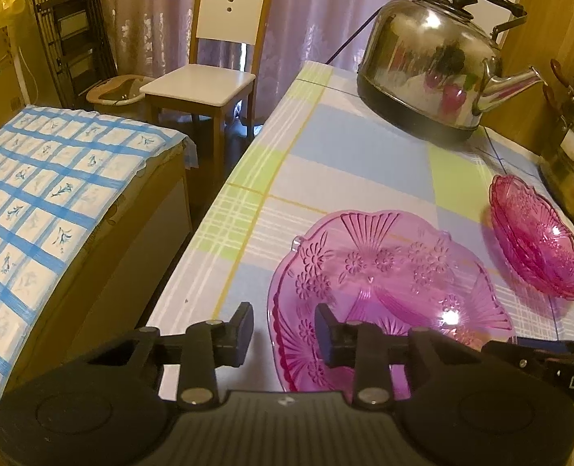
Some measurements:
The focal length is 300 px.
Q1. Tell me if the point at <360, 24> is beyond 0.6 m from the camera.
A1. Yes.

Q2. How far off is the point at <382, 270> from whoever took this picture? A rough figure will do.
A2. Approximately 0.23 m.

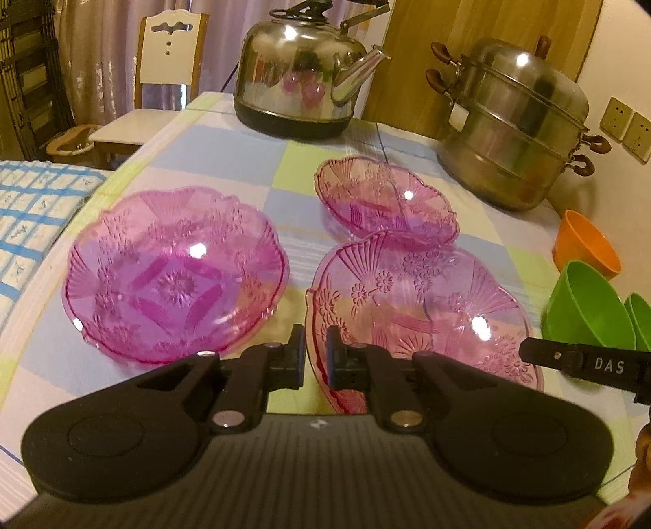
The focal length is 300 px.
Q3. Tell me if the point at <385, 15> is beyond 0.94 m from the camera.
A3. No.

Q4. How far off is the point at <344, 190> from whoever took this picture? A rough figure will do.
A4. Approximately 0.38 m.

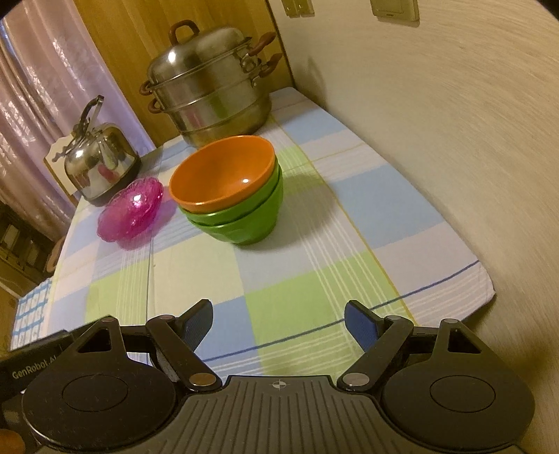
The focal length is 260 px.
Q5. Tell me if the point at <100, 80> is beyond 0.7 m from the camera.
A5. Yes.

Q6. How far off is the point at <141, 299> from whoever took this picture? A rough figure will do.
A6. Approximately 0.40 m.

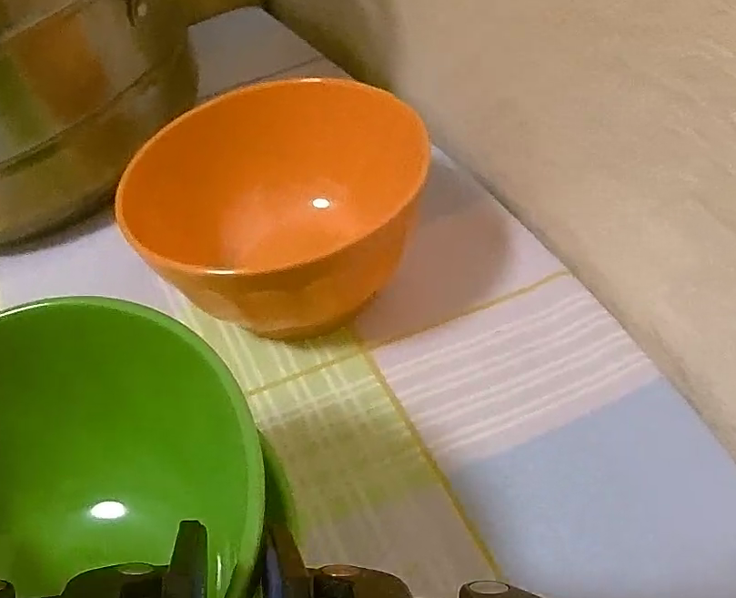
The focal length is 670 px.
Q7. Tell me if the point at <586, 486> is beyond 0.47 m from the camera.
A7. No.

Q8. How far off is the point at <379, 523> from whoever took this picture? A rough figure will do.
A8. Approximately 0.27 m.

